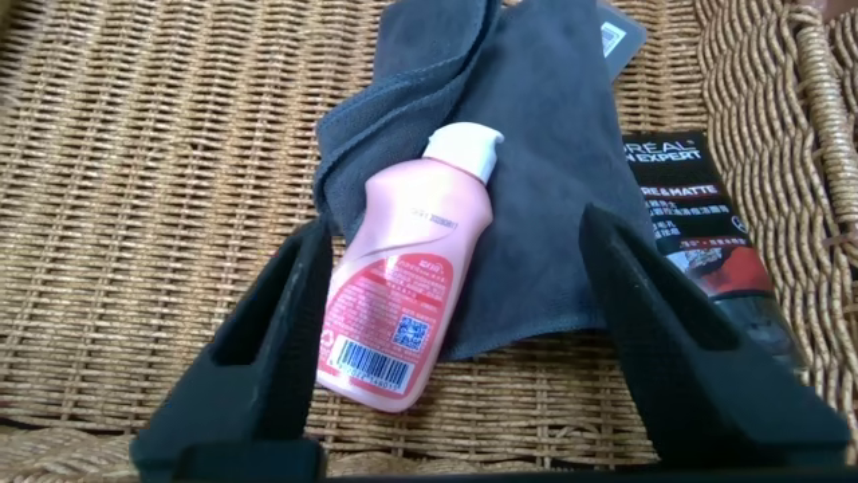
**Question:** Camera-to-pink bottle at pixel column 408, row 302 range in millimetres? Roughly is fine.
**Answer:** Approximately 159 mm

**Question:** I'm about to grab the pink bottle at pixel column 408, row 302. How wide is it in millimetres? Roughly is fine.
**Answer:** Approximately 45 mm

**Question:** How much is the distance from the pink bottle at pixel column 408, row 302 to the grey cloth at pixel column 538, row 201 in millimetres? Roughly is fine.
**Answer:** Approximately 69 mm

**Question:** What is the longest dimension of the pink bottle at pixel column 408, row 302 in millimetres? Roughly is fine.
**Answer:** Approximately 113 mm

